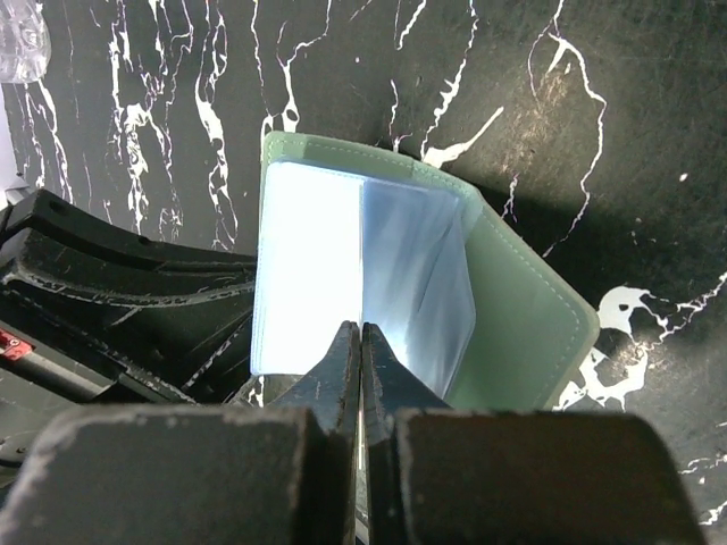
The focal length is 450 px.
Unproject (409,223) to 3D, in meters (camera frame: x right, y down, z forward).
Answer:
(0.015, -0.020, 0.162)

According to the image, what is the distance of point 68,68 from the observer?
0.321 m

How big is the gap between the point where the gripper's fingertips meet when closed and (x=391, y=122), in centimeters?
8.2

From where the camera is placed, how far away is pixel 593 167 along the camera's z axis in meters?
0.132

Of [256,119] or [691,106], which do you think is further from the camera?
[256,119]

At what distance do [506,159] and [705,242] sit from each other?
0.202 feet

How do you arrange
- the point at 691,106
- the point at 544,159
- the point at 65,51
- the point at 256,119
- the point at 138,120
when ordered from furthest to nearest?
the point at 65,51
the point at 138,120
the point at 256,119
the point at 544,159
the point at 691,106

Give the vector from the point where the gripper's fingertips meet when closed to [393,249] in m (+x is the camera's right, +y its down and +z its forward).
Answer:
(0.011, -0.030, 0.017)

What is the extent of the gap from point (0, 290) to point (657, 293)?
0.193m

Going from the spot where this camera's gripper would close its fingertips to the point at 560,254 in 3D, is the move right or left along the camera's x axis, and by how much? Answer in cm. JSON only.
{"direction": "right", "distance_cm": 6.5}

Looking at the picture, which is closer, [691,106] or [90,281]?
[691,106]

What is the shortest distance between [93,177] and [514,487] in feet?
1.331

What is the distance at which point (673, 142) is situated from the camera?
118 mm

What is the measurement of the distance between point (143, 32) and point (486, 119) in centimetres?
21.5

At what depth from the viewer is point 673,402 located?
0.138 meters

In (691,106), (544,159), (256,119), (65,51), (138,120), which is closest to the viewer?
(691,106)

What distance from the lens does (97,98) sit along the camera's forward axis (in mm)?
308

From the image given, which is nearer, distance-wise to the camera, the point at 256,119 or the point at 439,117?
the point at 439,117

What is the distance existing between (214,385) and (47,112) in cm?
33.2

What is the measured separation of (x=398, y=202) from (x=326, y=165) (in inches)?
1.25

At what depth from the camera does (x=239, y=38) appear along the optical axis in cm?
20.5

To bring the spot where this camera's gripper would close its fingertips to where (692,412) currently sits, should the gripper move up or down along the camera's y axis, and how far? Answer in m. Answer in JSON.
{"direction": "down", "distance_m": 0.023}

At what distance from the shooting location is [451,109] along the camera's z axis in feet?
0.503

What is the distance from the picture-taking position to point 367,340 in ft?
0.411

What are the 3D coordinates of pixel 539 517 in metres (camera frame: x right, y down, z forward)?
(0.012, 0.016, 0.030)

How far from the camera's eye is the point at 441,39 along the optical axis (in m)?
0.148

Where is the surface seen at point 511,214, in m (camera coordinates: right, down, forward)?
(0.049, -0.022, 0.152)
